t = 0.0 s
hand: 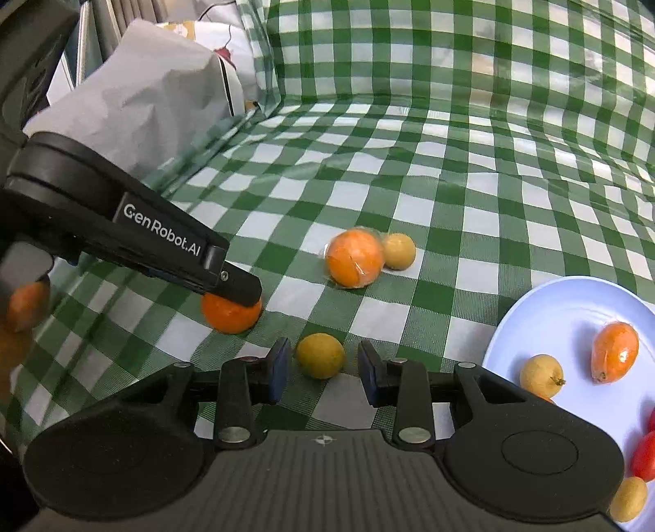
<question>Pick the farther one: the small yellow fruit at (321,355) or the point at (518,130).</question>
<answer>Of the pair the small yellow fruit at (321,355) and the point at (518,130), the one farther out is the point at (518,130).</answer>
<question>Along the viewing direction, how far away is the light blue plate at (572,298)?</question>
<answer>From where the picture was taken, the light blue plate at (572,298) is about 16.1 cm away.</answer>
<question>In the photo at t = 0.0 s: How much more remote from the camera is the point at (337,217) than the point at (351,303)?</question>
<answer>How much farther the point at (337,217) is than the point at (351,303) from the camera: 5.8 cm.</answer>
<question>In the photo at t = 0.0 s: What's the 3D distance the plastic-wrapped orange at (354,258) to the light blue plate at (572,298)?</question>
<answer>The plastic-wrapped orange at (354,258) and the light blue plate at (572,298) sit about 16.0 cm from each other.</answer>
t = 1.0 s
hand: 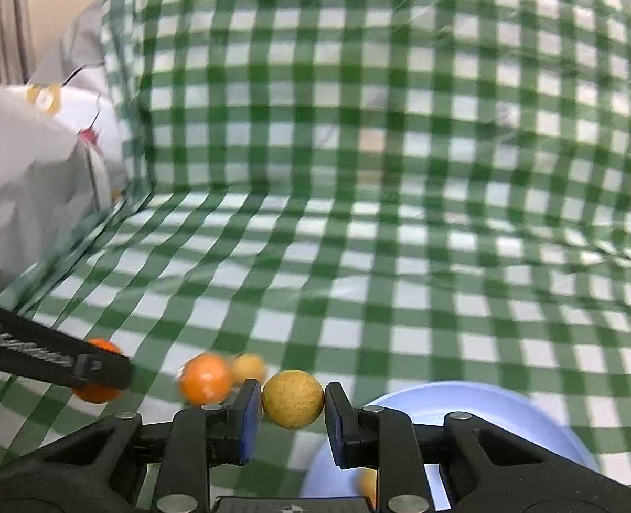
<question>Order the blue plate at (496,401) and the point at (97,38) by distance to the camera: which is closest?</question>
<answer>Between the blue plate at (496,401) and the point at (97,38), the one closer to the camera is the blue plate at (496,401).</answer>
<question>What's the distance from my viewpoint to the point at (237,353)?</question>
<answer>From where the picture was taken, the point at (237,353) is about 32.2 cm away.</answer>
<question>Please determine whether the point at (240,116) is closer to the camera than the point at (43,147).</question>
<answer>No</answer>
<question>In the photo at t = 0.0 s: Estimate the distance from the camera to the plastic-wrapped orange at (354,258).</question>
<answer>By my estimate, the plastic-wrapped orange at (354,258) is 19.5 cm from the camera.</answer>
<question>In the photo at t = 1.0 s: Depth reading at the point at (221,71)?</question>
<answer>Measured from the camera, the point at (221,71) is 50.1 cm away.</answer>
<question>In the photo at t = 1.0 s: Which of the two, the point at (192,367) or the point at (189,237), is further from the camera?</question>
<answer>Measured from the camera, the farther of the point at (192,367) and the point at (189,237) is the point at (189,237).</answer>
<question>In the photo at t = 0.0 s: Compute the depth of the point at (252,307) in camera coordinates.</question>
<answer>The point at (252,307) is at a depth of 18.0 cm.</answer>
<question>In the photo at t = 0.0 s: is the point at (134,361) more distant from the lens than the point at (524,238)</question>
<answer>No</answer>
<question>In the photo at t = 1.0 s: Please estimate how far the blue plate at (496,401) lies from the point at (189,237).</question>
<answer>From the blue plate at (496,401) to the point at (189,237) it is 38.5 cm.</answer>
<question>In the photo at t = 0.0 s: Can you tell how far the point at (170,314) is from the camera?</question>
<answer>The point at (170,314) sits 20.9 cm from the camera.</answer>
